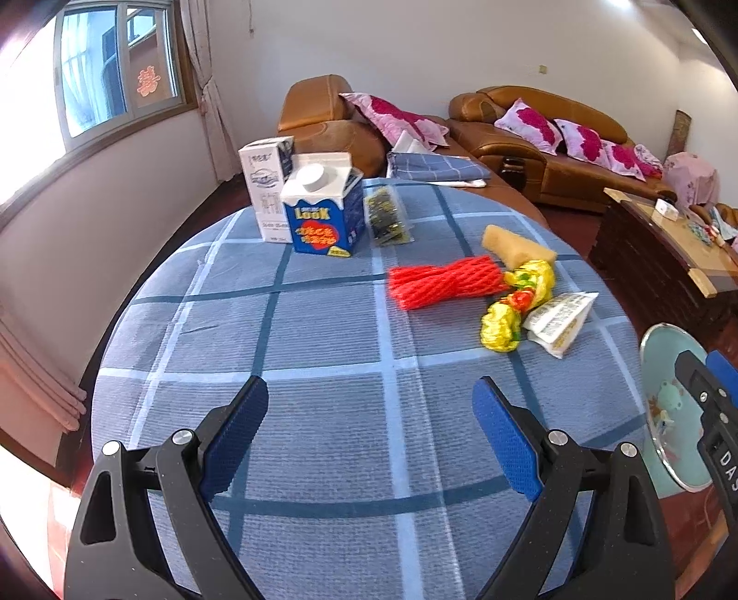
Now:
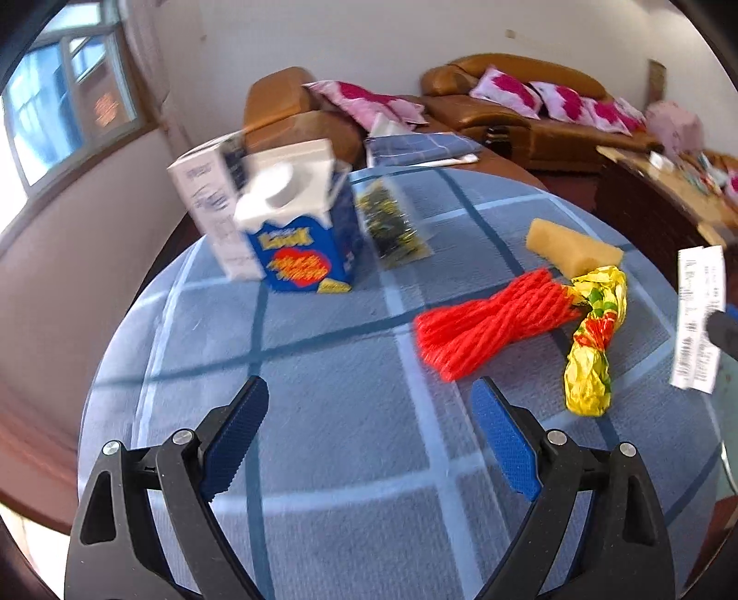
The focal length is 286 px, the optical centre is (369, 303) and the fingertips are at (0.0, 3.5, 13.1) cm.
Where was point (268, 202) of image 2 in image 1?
[305, 187]
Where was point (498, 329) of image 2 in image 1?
[441, 283]
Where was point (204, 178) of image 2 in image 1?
[262, 163]
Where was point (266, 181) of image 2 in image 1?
[305, 173]
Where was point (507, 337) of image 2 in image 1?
[448, 290]
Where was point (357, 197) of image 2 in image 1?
[367, 197]
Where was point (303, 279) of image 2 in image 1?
[318, 244]
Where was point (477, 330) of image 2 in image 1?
[427, 281]
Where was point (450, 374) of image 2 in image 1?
[404, 306]
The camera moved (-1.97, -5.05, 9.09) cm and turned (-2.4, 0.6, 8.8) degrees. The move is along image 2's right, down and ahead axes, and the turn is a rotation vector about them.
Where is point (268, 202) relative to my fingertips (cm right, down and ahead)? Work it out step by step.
In image 1: (305, 187)
Lens distortion: too large to triangulate
Estimated depth: about 16.9 cm
Right of the camera: about -6.6 cm
Down from the camera: about -6.6 cm
Offset = (right, down, depth) - fingertips = (-6.6, -6.6, 16.9) - (0.0, 3.5, 13.1) = (-6.6, -10.1, 3.8) cm
Would closing now pinch that exact spot? no
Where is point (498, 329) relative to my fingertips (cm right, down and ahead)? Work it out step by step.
In image 1: (441, 283)
Lens distortion: too large to triangulate
Estimated depth: about 14.8 cm
Right of the camera: about 7.2 cm
Down from the camera: about 1.5 cm
Offset = (right, down, depth) - fingertips = (7.2, 1.5, 14.8) - (0.0, 3.5, 13.1) = (7.2, -2.0, 1.7) cm
Would closing now pinch that exact spot? no
